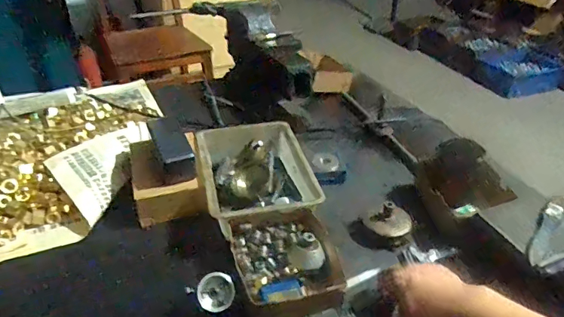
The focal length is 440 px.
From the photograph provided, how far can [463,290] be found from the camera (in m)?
0.437

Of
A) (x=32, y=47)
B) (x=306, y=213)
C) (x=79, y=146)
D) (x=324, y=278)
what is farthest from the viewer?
(x=32, y=47)

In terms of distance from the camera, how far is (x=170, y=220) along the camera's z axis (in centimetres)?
69.9

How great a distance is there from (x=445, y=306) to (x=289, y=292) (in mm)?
205

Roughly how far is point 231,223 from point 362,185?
0.988 feet

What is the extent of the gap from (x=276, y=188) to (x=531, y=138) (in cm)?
110.1

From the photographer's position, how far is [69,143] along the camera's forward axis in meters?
0.832

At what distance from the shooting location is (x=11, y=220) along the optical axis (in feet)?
2.244

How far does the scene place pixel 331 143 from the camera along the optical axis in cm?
95.2

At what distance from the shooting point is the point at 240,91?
1.048 metres

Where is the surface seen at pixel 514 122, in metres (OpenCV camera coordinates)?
(0.813, -0.125, 1.525)

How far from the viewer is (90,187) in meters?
0.722

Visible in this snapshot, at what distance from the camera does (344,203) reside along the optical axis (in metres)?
0.798

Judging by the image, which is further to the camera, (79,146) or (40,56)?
(40,56)

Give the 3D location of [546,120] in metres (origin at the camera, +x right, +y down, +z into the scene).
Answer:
(0.872, -0.126, 1.440)

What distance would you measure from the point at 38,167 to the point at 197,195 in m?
0.287

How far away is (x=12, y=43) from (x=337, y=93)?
1393 mm

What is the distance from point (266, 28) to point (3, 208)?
2.264ft

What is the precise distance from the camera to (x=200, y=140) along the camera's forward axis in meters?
0.806

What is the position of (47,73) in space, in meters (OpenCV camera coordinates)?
(-0.994, -0.359, 1.847)

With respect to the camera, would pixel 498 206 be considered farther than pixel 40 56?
No

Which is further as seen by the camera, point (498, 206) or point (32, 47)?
point (32, 47)

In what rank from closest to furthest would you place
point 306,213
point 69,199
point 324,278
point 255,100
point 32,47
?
point 324,278 → point 306,213 → point 69,199 → point 255,100 → point 32,47
